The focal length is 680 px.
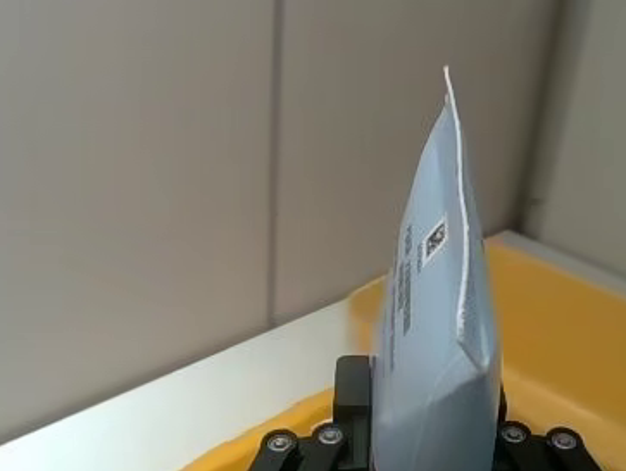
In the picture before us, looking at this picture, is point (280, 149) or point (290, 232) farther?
point (290, 232)

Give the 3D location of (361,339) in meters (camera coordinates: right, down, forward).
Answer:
(0.034, 0.073, 0.473)

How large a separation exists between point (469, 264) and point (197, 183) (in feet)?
1.46

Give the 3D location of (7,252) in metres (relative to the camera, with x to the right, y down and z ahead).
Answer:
(-0.193, 0.012, 0.455)

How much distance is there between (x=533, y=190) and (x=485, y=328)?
2.760 ft

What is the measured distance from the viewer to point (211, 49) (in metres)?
0.51

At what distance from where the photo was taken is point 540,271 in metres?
0.56

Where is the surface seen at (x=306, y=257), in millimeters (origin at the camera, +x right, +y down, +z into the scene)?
(-6, 23, 680)

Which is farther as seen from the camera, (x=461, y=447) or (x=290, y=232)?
(x=290, y=232)

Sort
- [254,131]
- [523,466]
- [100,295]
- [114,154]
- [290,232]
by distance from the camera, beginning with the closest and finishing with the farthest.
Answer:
[523,466]
[114,154]
[100,295]
[254,131]
[290,232]

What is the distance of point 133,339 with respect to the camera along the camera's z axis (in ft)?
1.85

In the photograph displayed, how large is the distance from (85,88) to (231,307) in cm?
25.2

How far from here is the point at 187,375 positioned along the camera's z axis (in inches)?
23.50

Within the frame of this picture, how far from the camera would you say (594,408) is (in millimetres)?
541

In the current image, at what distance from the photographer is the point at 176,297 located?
1.908 feet

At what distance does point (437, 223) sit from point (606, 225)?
2.528 feet

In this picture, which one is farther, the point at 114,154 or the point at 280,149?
the point at 280,149

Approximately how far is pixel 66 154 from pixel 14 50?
0.07 m

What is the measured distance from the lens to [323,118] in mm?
624

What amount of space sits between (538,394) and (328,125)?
30.8cm

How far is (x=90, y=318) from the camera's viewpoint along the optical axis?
0.53 metres

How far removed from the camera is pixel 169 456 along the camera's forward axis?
0.50m

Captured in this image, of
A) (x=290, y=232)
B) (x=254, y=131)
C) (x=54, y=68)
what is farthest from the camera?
(x=290, y=232)
